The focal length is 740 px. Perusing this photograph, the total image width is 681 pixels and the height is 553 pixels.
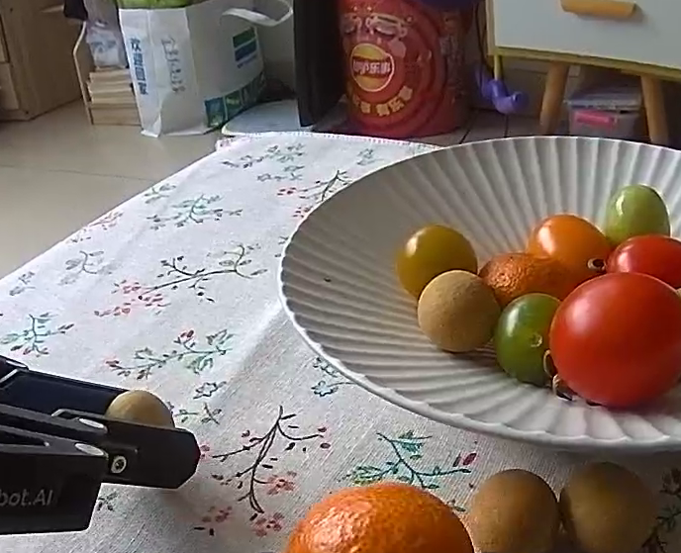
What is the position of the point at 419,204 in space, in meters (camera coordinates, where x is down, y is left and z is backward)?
(-0.031, -0.033, -0.313)

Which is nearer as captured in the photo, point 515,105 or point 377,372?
point 377,372

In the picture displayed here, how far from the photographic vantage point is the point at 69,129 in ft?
6.174

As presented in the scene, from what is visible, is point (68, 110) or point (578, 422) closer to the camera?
point (578, 422)

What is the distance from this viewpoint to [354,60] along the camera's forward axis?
4.596ft

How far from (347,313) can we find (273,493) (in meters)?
0.064

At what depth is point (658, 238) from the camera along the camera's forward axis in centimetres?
24.5

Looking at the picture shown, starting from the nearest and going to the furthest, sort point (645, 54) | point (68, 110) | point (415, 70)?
1. point (645, 54)
2. point (415, 70)
3. point (68, 110)

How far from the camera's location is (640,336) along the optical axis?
179 mm

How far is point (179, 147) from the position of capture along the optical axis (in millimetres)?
1579

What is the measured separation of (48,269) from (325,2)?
111.8 centimetres

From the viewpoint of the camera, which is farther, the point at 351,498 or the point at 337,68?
the point at 337,68

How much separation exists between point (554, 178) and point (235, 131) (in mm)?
1308

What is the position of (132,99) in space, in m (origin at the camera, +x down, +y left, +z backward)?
(-0.448, 0.511, -1.741)

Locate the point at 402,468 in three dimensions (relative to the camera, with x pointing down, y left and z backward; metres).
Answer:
(0.059, -0.019, -0.223)

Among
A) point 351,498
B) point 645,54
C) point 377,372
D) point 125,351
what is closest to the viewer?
point 351,498

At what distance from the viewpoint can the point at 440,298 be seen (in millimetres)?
233

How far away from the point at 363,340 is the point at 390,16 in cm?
120.0

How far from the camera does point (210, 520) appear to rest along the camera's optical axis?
21.2 cm

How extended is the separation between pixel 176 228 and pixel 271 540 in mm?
233

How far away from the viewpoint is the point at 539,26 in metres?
1.129

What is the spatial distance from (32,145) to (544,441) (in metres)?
1.905

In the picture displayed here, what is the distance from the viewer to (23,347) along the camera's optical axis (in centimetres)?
31.6
